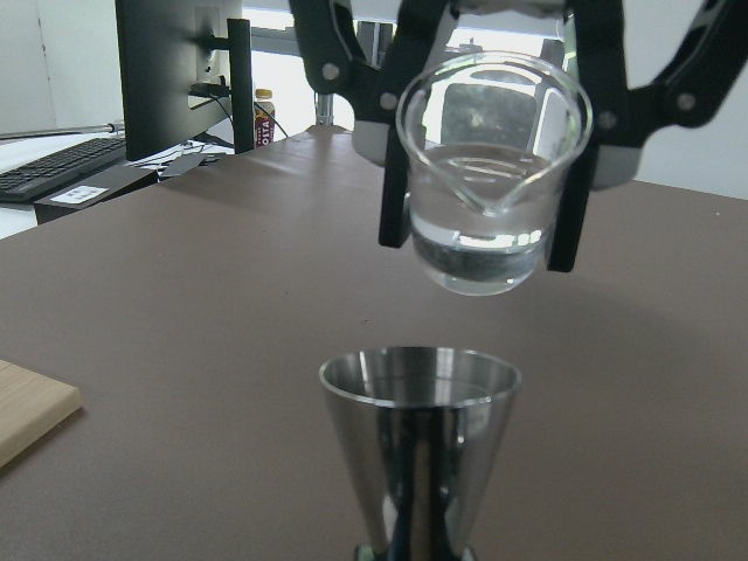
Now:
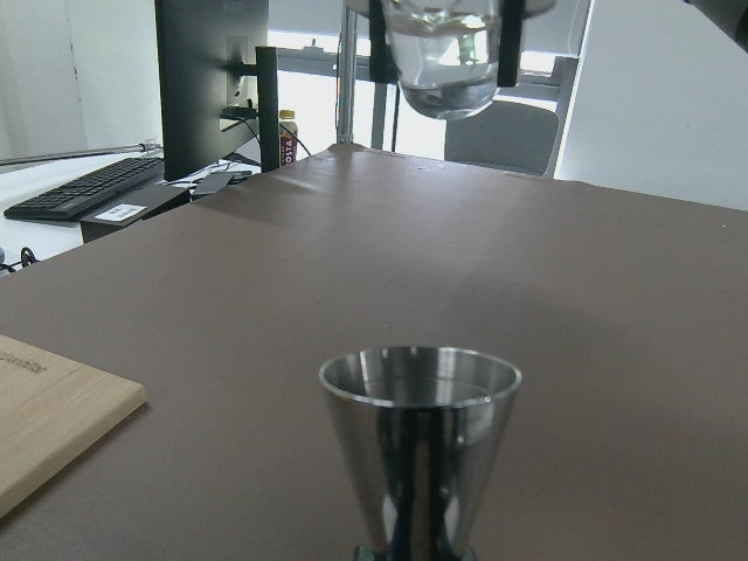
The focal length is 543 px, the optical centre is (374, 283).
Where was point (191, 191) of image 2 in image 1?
[159, 173]
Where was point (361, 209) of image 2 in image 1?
[339, 193]
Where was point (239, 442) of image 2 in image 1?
[186, 455]
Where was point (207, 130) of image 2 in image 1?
[174, 108]
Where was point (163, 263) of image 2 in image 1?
[117, 249]
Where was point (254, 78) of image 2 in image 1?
[226, 53]
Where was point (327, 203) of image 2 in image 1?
[303, 187]
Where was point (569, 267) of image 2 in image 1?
hidden
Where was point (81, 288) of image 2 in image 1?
[22, 276]
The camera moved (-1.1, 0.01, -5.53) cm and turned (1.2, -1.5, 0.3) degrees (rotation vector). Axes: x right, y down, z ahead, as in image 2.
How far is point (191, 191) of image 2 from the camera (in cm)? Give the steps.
Same point in image 1: (159, 173)
Lens distortion: small
Corrected for the turn = (159, 173) rotated by (-1.2, 1.5, -0.3) degrees = (176, 187)
Disparity in x = 176 - 191 = -15 px
Pixels from centre = 176 - 374 = -198 px
Depth = (focal length * move right - pixels from centre * move ahead) / disparity = (543 * (-1.1) - (-198) * (-5.53)) / (-15) = (-597.3 - 1094.94) / (-15) = -1692.24 / (-15) = 112.8 cm
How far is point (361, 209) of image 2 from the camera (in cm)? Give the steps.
Same point in image 1: (339, 193)
Lens distortion: small
Corrected for the turn = (339, 193) rotated by (-1.2, 1.5, -0.3) degrees = (353, 205)
Disparity in x = 353 - 361 = -8 px, too small to triangulate
Estimated depth ≈ 94.4 cm
